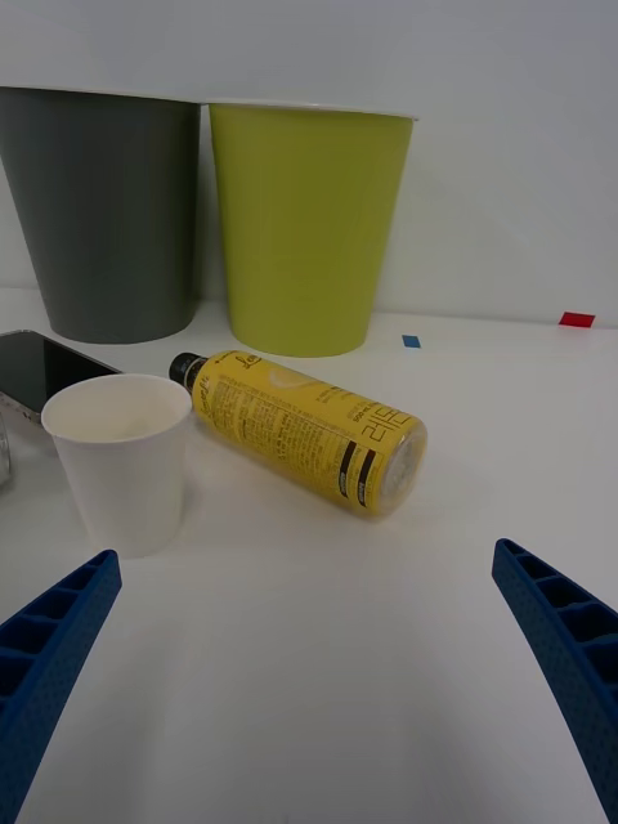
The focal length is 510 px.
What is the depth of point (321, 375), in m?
0.50
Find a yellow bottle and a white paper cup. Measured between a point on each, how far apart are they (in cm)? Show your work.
Yellow bottle: pixel (357, 453), depth ≈ 29.0 cm
White paper cup: pixel (122, 456), depth ≈ 23.4 cm
Gap across the image ≈ 11.4 cm
Depth gap = 29.0 - 23.4 = 5.6 cm
Straight-line distance = √(gap across the image² + depth gap²) = √(11.4² + 5.6²) = 12.7 cm
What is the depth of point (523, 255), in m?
0.65
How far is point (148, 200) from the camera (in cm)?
46.6
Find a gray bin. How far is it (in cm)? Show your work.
Position in the image: (106, 210)
Opposite edges: (93, 342), (100, 95)
Apparent span = √((100 - 93)² + (342 - 95)²) = 247 px
True span ≈ 22.7 cm
Distance = focal length · true span / apparent span = 510 · 22.7 / 247 = 46.9 cm
